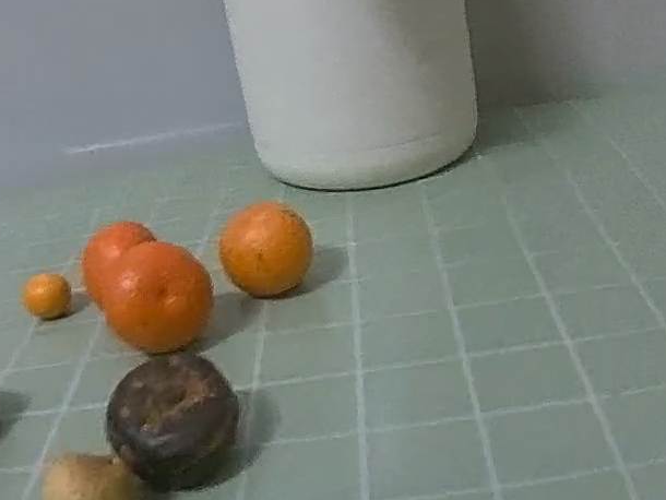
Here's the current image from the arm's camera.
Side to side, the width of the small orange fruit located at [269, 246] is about 0.037 m.
